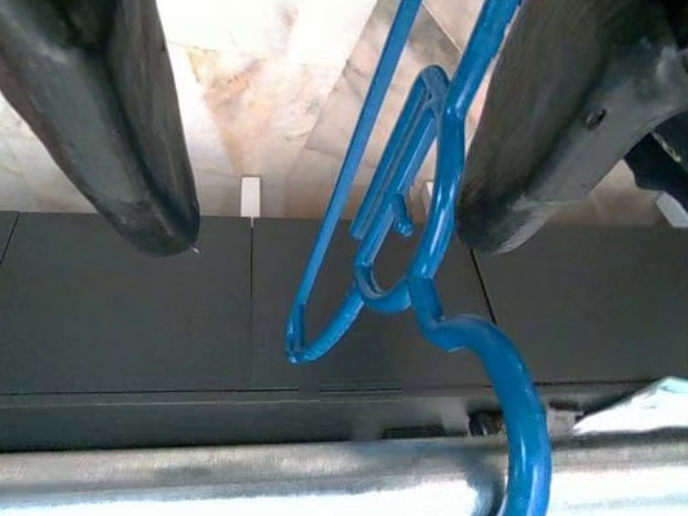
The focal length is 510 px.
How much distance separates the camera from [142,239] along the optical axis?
92mm

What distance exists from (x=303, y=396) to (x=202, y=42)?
1.826ft

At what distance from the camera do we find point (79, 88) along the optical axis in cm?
5.9

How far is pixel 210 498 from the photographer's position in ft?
0.338

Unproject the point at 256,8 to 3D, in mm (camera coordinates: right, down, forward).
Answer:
(-130, -369, 772)

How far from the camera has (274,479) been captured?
106 millimetres

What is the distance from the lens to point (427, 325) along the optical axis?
0.119 meters

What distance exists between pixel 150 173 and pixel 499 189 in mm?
55

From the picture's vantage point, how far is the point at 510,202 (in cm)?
8.5

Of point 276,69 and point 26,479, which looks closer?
point 26,479

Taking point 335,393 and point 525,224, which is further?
point 335,393

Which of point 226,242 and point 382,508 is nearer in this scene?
point 382,508

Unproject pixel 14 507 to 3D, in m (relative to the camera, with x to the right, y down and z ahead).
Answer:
(-0.067, 0.051, 0.099)

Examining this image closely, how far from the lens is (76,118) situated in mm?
61

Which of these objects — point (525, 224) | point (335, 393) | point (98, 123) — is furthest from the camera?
point (335, 393)

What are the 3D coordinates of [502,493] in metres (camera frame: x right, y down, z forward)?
(0.033, 0.049, 0.107)

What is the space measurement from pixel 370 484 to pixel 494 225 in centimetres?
5.8

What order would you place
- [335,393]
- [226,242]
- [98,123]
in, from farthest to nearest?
1. [226,242]
2. [335,393]
3. [98,123]

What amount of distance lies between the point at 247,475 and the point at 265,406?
1.755 ft

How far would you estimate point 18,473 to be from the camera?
0.340ft

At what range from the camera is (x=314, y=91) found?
2.894 ft
